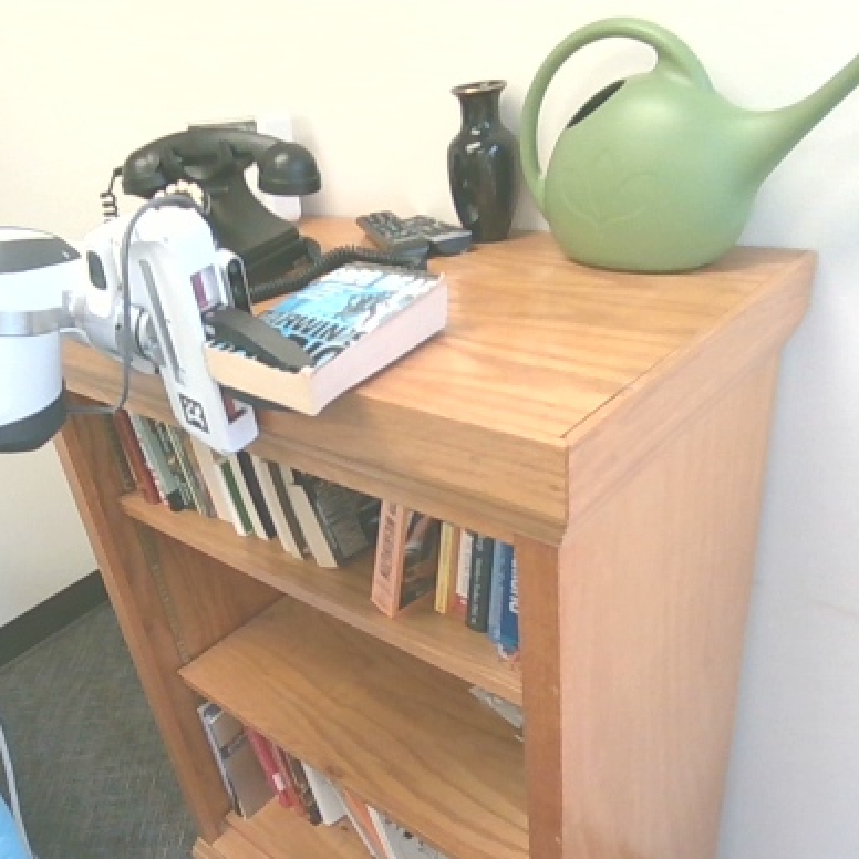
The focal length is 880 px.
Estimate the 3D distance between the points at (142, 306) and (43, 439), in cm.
14.5
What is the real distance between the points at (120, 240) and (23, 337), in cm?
11.8
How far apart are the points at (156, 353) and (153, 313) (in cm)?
3.4
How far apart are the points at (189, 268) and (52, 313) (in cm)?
14.6
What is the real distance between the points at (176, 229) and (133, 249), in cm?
4.8
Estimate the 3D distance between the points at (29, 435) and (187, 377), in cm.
14.2
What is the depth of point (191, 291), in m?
0.64
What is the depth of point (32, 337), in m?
0.69
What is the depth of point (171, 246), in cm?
61.3
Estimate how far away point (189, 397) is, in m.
0.73
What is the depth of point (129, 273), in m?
0.66
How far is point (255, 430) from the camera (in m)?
0.74
